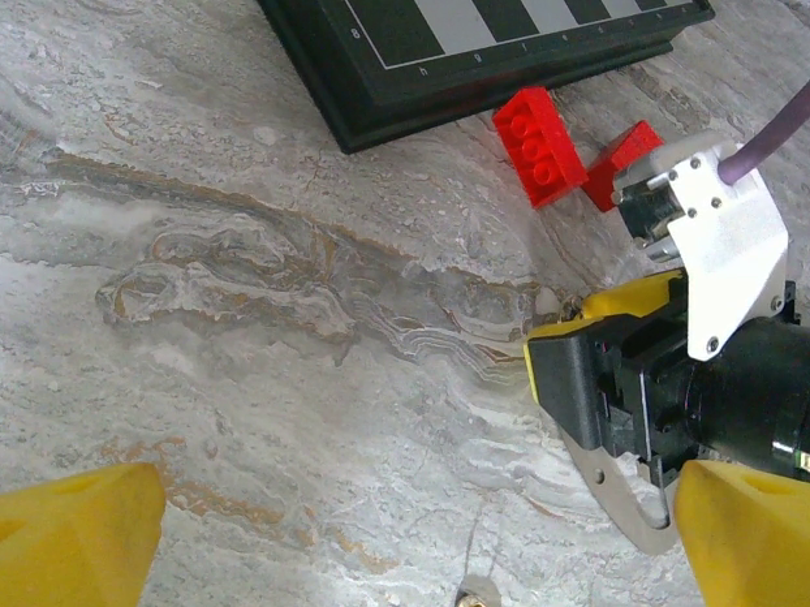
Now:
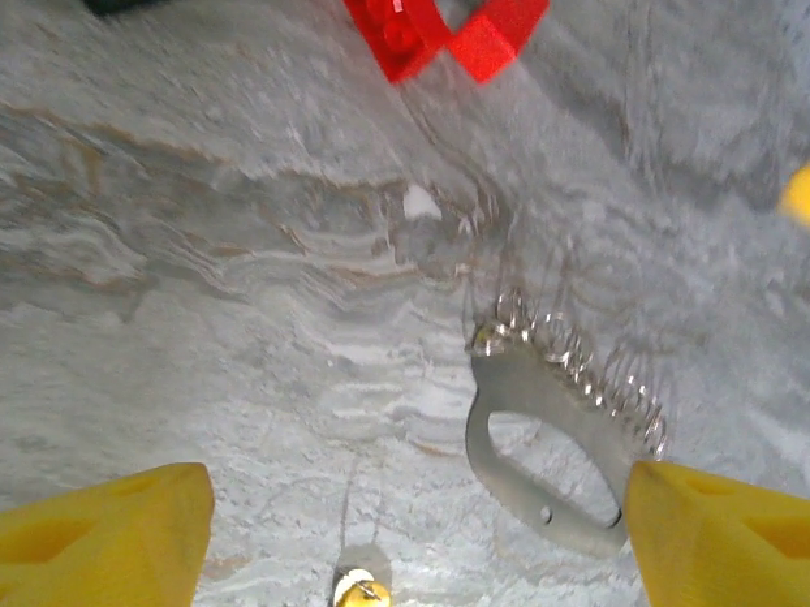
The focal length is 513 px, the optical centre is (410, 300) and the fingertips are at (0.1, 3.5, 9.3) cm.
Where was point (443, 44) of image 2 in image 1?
[579, 181]
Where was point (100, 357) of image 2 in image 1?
[320, 387]
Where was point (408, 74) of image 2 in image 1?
[547, 202]
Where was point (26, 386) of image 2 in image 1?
[274, 399]
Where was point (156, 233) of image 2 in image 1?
[363, 304]
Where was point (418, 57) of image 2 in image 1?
[559, 190]
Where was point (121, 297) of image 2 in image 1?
[337, 347]
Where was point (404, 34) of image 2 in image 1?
[550, 172]
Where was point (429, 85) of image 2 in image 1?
[562, 210]
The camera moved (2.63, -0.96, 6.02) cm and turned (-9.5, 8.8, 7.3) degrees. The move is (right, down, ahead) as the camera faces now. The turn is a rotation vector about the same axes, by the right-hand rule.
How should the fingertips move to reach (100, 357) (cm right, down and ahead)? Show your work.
In image 1: (320, 387)
Lens distortion: small
Without the rotation = (320, 387) rotated by (9.5, -8.8, -7.3) degrees = (245, 319)
Parallax in x = 245 − 100 = 145 px
Pixels from centre = 245 − 410 = -165 px
Depth = (focal length × move right − pixels from centre × move ahead) / parallax = (513 × 2.63 − (-165) × 6.02) / 145 = (1349.19 − (-993.3)) / 145 = 2342.49 / 145 = 16.2 cm
Right of the camera = (x − centre x) × depth / focal length = (100 − 410) × 16.2 / 513 = -9.8 cm
Down from the camera = (y − centre y) × depth / focal length = (357 − 300) × 16.2 / 513 = 1.8 cm
Offset = (right, down, depth) − fingertips = (-9.8, 1.8, 16.2) − (0.1, 3.5, 9.3) = (-9.9, -1.7, 6.9) cm
Is that point where the fingertips would close? no
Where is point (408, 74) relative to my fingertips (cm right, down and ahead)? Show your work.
In image 1: (547, 202)
Lens distortion: small
Without the rotation = (547, 202) rotated by (9.5, -8.8, -7.3) degrees = (451, 102)
Parallax in x = 451 − 408 = 43 px
Pixels from centre = 451 − 410 = 41 px
Depth = (focal length × move right − pixels from centre × move ahead) / parallax = (513 × 2.63 − 41 × 6.02) / 43 = (1349.19 − 246.82) / 43 = 1102.37 / 43 = 25.6 cm
Right of the camera = (x − centre x) × depth / focal length = (408 − 410) × 25.6 / 513 = -0.1 cm
Down from the camera = (y − centre y) × depth / focal length = (74 − 300) × 25.6 / 513 = -11.3 cm
Offset = (right, down, depth) − fingertips = (-0.1, -11.3, 25.6) − (0.1, 3.5, 9.3) = (-0.2, -14.8, 16.3) cm
Is that point where the fingertips would close? no
